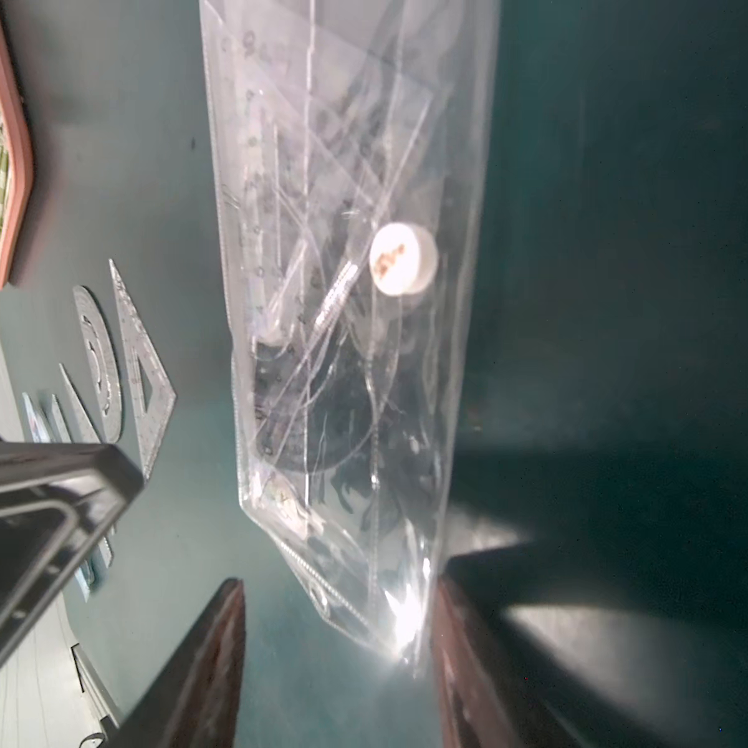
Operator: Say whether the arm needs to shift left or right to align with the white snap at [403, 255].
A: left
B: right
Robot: B
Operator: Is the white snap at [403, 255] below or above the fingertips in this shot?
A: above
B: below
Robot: A
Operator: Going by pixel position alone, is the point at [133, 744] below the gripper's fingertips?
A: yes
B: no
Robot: A
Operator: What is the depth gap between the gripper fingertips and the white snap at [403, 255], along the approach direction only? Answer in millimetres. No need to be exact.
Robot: 25mm
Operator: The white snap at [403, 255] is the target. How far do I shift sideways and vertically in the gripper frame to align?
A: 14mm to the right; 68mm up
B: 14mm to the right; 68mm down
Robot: A
